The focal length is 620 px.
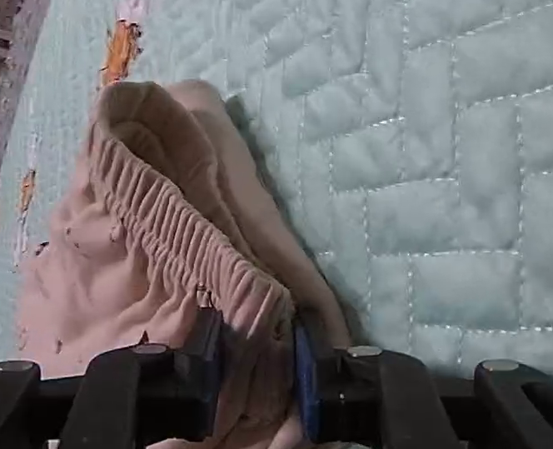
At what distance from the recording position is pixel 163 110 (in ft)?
0.546

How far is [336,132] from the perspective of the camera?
15.2cm

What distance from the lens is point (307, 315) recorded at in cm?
13.3

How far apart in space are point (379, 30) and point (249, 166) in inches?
1.98

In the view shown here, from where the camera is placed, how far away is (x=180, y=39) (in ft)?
0.891

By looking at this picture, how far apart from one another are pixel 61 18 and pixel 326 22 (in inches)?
24.73

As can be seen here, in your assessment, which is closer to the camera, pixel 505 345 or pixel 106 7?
pixel 505 345

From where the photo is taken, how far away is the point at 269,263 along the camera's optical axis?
14.5 centimetres

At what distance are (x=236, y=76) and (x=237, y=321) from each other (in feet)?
0.356

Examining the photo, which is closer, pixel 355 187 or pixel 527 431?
pixel 527 431

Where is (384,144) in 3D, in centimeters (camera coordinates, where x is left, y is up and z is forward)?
(-2.4, 1.8, 13.6)

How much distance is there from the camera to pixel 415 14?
0.429ft

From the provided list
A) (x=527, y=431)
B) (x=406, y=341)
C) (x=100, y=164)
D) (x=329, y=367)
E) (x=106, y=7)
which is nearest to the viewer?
(x=527, y=431)

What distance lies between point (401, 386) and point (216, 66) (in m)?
0.171

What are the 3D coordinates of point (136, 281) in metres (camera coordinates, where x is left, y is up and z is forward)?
(0.038, -0.015, 0.163)

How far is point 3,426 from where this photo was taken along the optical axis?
0.070 meters

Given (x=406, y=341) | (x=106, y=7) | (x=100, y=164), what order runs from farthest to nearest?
(x=106, y=7)
(x=100, y=164)
(x=406, y=341)

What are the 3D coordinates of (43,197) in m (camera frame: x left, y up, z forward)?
(0.220, 0.023, 0.556)

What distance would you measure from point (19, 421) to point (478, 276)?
0.265 feet

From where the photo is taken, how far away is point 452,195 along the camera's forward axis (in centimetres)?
11.7

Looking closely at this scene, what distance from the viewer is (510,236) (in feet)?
0.341

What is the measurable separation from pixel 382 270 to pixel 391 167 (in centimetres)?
2.2

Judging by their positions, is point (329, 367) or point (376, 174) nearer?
point (329, 367)
